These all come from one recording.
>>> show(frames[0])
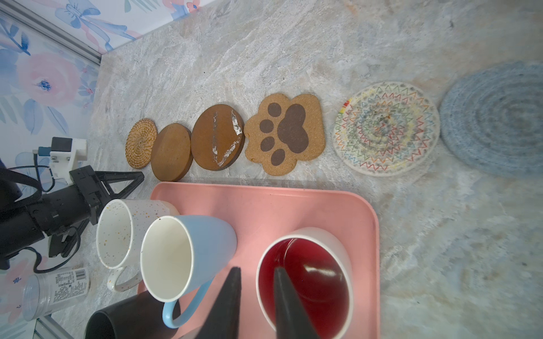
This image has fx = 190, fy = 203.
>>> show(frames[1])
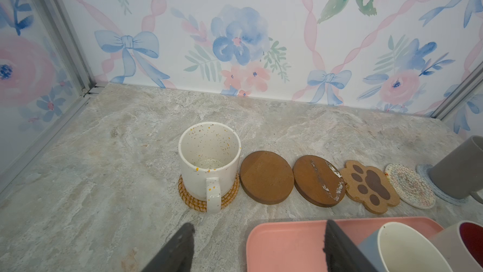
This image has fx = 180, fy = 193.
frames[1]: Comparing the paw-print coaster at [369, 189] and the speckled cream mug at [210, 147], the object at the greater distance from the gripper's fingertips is the paw-print coaster.
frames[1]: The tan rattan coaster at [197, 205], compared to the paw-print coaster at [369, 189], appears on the left side in the image.
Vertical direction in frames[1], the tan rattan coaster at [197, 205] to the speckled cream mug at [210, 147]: up.
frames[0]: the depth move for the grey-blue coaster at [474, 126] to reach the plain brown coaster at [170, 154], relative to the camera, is farther
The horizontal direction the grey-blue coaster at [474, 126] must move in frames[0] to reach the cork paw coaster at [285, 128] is left.
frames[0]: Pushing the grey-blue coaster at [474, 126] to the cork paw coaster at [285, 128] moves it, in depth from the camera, farther
